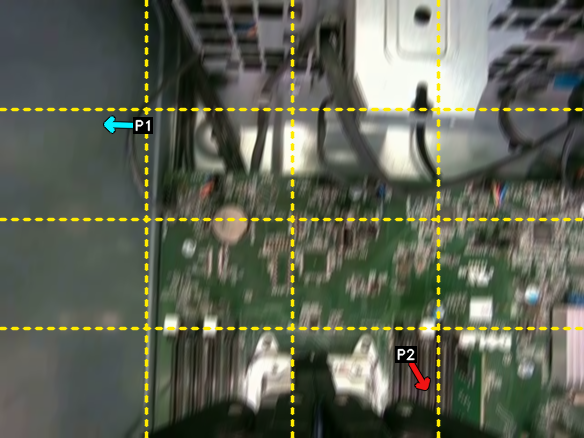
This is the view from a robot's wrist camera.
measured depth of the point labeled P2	0.201 metres
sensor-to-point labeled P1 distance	0.147 metres
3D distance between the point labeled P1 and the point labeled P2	0.208 metres
